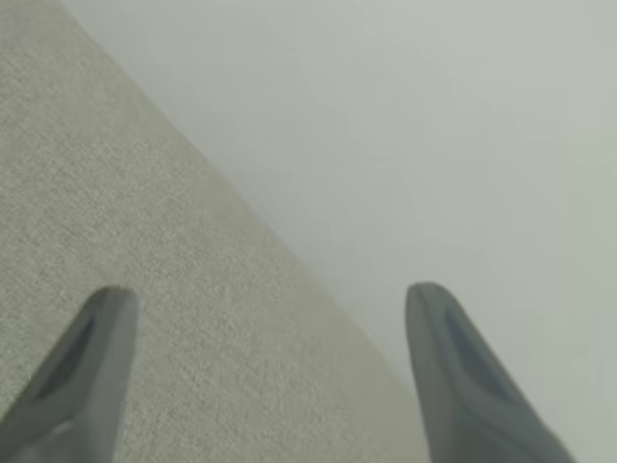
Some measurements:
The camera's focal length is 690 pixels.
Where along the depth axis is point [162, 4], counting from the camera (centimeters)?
That's 59.0 centimeters.
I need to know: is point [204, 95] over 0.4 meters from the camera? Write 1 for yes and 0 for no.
1
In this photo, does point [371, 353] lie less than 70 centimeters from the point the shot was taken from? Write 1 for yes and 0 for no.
1
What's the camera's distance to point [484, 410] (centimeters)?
It's about 8.0 centimeters away.
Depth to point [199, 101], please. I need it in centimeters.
It's 63.2 centimeters away.
